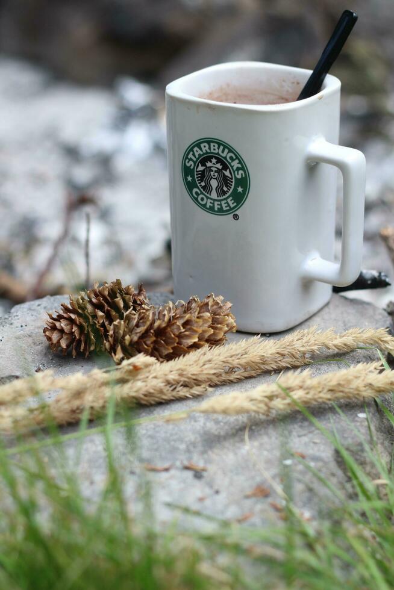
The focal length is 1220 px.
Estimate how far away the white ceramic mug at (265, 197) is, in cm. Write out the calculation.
Endpoints: (265, 63), (265, 333)
Actual size ≈ 11.2 cm
Apparent size = 333 − 63 = 270 px
Distance from the camera = focal length × actual size / apparent size = 1220 × 11.2 / 270 = 50.6 cm
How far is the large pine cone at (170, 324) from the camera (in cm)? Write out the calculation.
Endpoints: (105, 342), (234, 319)
Actual size ≈ 5.2 cm
Apparent size = √((234 − 105)² + (342 − 319)²) = 131 px
Distance from the camera = focal length × actual size / apparent size = 1220 × 5.2 / 131 = 48.4 cm
